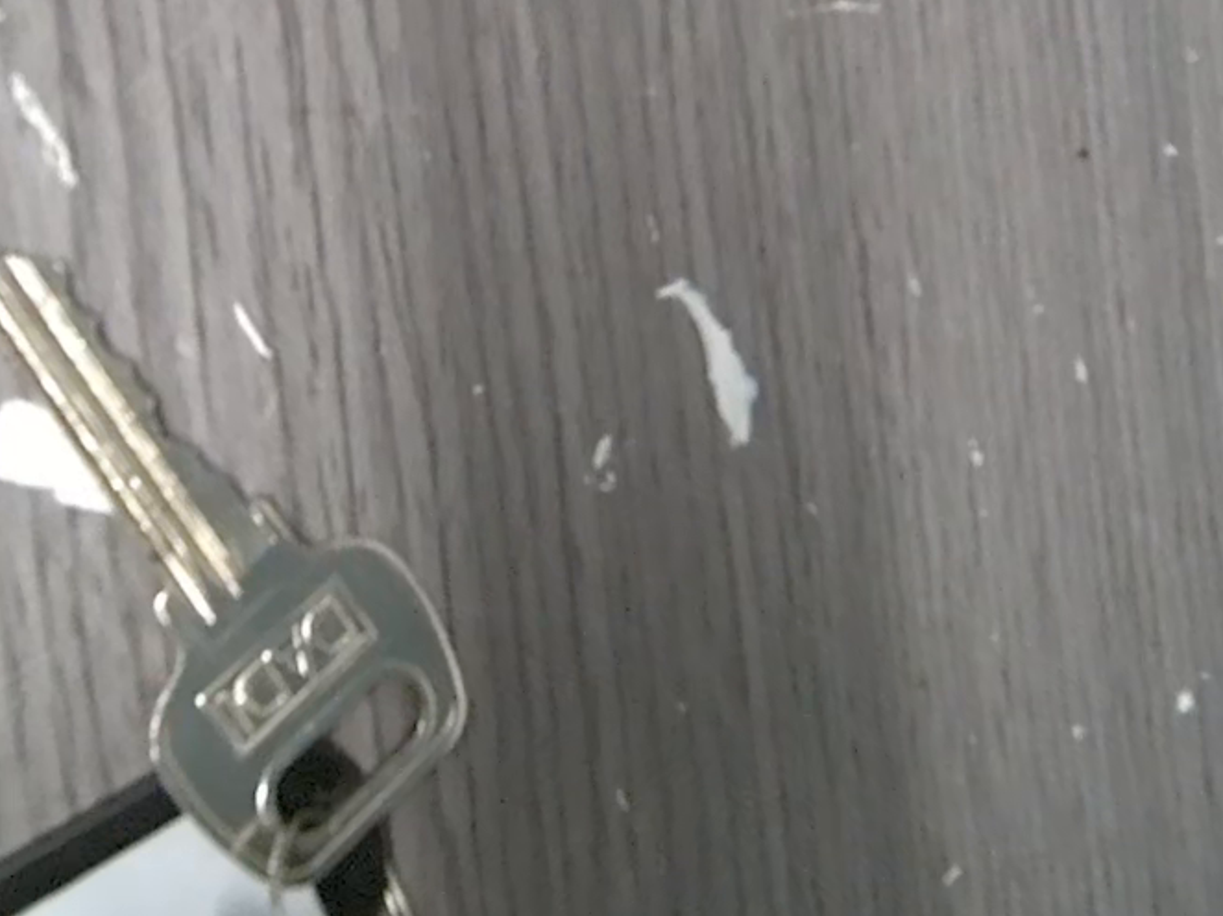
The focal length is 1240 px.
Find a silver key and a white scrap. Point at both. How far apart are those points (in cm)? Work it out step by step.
Silver key: at (302, 623), depth ≈ 10.3 cm
White scrap: at (734, 383), depth ≈ 11.7 cm
Gap in the image plane ≈ 4.3 cm
Depth gap = 11.7 − 10.3 = 1.4 cm
Straight-line distance = √(gap in the image plane² + depth gap²) = √(4.3² + 1.4²) = 4.5 cm
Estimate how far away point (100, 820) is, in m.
0.097
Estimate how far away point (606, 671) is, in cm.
11.2
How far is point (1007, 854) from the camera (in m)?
0.124
